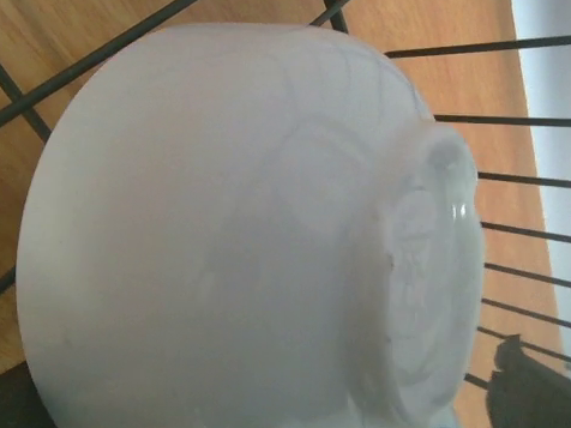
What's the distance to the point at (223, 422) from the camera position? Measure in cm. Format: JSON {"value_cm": 7.1}
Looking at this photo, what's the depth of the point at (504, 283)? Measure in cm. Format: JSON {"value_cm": 38.2}
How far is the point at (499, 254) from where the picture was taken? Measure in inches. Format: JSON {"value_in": 14.2}
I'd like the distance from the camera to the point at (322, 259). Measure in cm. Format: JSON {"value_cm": 7.2}
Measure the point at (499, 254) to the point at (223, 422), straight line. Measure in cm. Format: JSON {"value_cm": 33.7}
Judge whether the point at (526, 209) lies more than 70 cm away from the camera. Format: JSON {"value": false}
